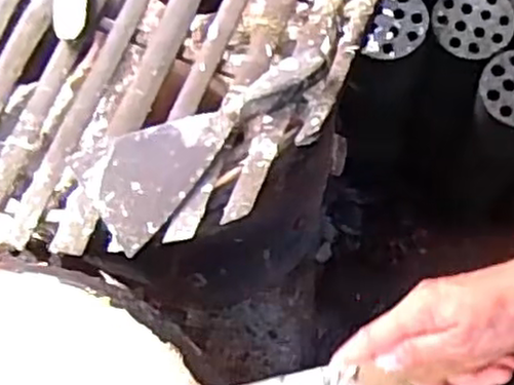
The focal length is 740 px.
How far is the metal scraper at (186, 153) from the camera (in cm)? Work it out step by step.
Edge pixels: (107, 232), (311, 50)
Physical size ≈ 21.5 cm
Size in pixels = sqrt((311 - 107)^2 + (232 - 50)^2) = 273 px
Depth = focal length * physical size / size in pixels = 740 * 21.5 / 273 = 58.3 cm
